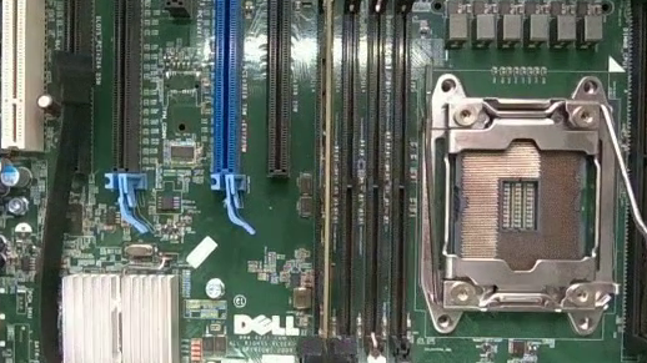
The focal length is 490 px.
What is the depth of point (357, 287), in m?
0.195
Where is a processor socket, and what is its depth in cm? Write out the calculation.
Location: (518, 213)
Opposite edges: (518, 311), (522, 99)
Size in the image = √((522 - 518)² + (311 - 99)²) = 212 px
Physical size ≈ 8.3 cm
Depth = focal length × physical size / size in the image = 490 × 8.3 / 212 = 19.2 cm
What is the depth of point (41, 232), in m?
0.203
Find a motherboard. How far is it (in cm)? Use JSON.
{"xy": [355, 120], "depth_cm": 19.5}
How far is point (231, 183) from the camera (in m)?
0.185
